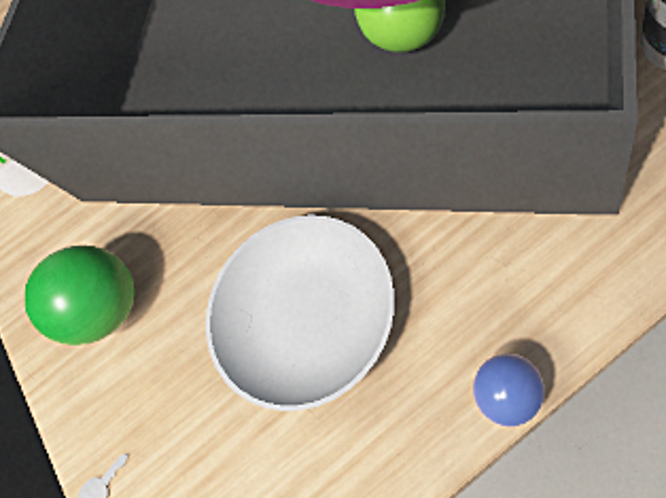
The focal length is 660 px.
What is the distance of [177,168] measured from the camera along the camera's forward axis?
44.4 cm

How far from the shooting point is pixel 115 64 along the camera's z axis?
555mm

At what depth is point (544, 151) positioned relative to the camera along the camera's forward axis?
0.340 metres

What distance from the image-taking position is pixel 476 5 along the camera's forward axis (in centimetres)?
48.6

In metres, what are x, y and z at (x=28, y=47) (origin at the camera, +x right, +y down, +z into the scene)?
(-0.208, -0.141, 0.471)

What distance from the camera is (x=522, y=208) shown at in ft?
1.370

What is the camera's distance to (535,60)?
0.455 metres

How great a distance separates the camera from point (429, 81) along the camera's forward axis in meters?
0.476

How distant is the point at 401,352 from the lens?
421mm

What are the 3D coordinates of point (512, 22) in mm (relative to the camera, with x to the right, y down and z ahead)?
(135, -170, 471)

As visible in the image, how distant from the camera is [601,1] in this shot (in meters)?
0.454
